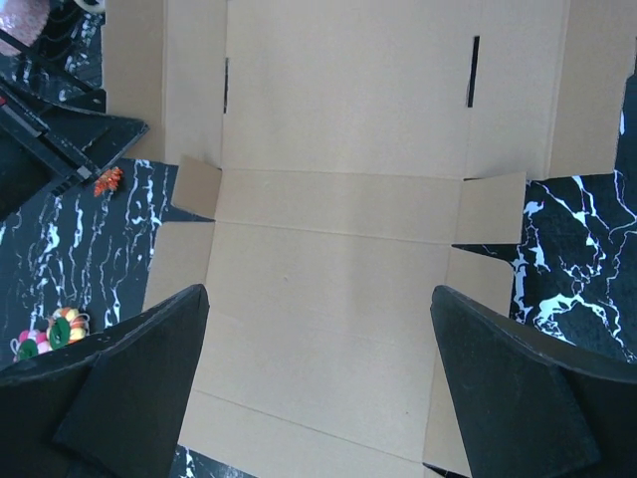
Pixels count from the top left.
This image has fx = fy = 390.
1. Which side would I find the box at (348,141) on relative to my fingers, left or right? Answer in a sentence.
To bring the tool in line with the box at (348,141), nudge it right.
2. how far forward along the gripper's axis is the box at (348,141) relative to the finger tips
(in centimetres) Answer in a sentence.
In the gripper's forward direction, the gap from the tips to the box at (348,141) measures 24.4 centimetres.
